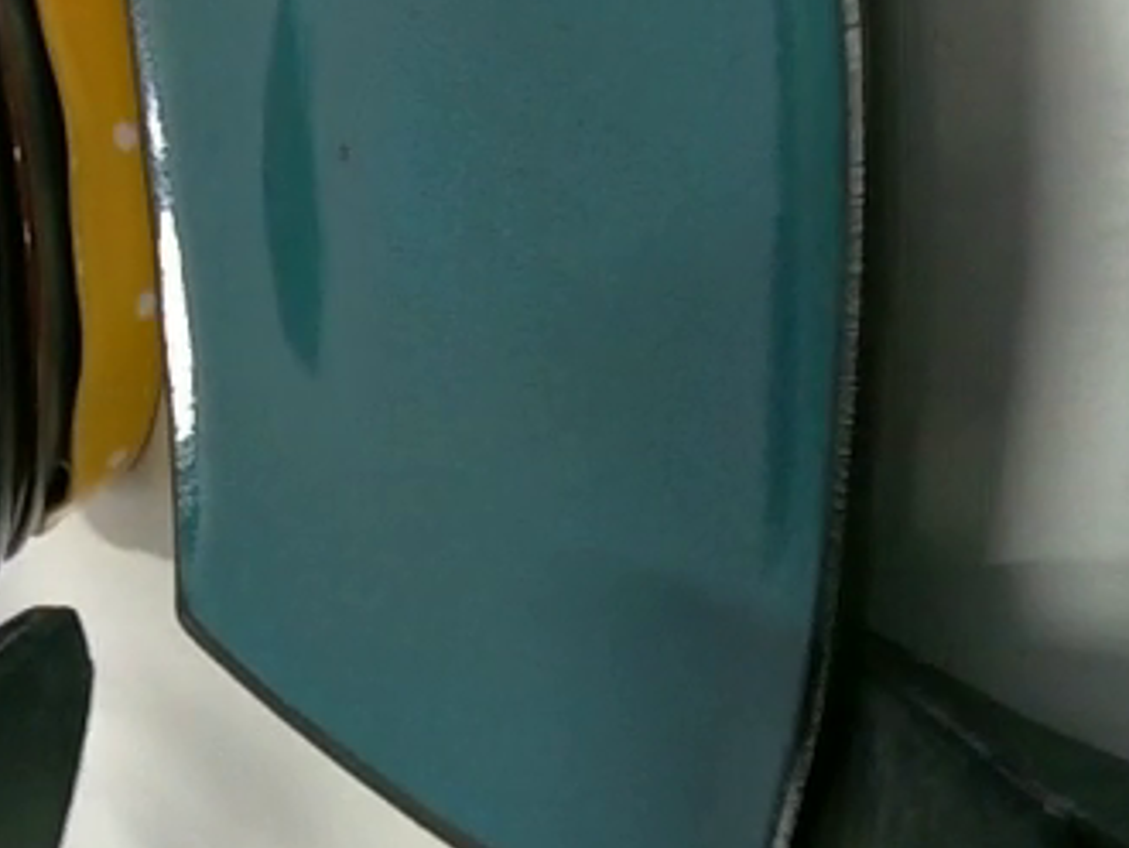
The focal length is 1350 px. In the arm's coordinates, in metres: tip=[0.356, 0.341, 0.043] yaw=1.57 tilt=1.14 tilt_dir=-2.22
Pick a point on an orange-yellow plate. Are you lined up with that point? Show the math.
Orange-yellow plate: at (94, 83)
Where the gripper would land, going straight down: (565, 609)
Gap right in the image ≈ -0.180 m
Gap up in the image ≈ 0.061 m
Image right, in the arm's axes = (cos(yaw), sin(yaw)) = (cos(1.57), sin(1.57)) = (0.001, 1.000)
Image up, in the arm's axes = (-sin(yaw), cos(yaw)) = (-1.000, 0.001)
Move = gap right × image right + gap up × image up = -0.180 × (0.001, 1.000) + 0.061 × (-1.000, 0.001) = (-0.061, -0.180) m
Target = tip + move = (0.356, 0.341) + (-0.061, -0.180) = (0.295, 0.161) m
Length of the move = √((-0.061)² + (-0.180)²) = 0.190 m
Lined up (within 0.02 m)? 0.190 ≥ 0.02, so no
